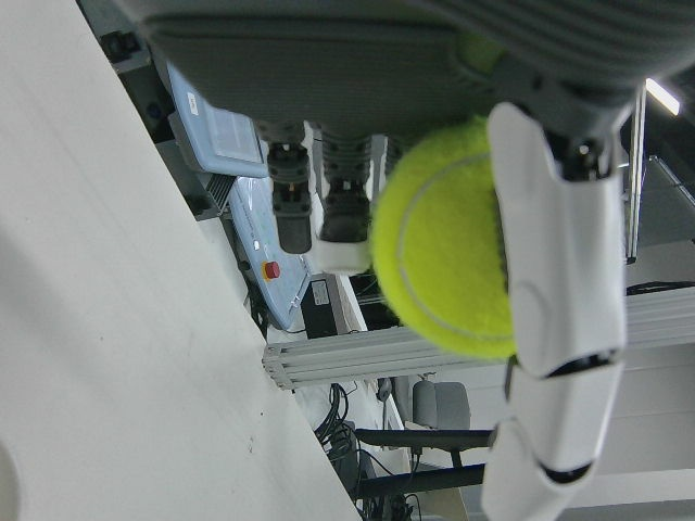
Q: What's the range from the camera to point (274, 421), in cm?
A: 68.0
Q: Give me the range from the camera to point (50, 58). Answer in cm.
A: 40.4
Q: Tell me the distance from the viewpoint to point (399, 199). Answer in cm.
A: 10.6
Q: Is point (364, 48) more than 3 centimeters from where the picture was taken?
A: Yep
